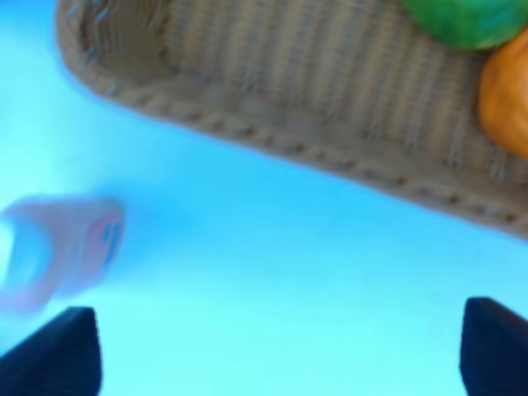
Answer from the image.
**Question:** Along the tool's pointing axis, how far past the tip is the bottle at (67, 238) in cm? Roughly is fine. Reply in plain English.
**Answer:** Projected onto the approach axis, the distance from the fingertips to the bottle at (67, 238) comes to 10cm.

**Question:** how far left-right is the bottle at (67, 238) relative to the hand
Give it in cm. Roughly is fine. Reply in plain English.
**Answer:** The sideways correction needed to align the end effector with the bottle at (67, 238) is 9cm to the left.

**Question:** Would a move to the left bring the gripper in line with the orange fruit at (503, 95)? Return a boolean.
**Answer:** False

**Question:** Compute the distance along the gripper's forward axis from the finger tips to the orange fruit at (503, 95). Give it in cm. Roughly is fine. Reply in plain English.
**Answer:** The axial distance from the jaws to the orange fruit at (503, 95) is 16cm.

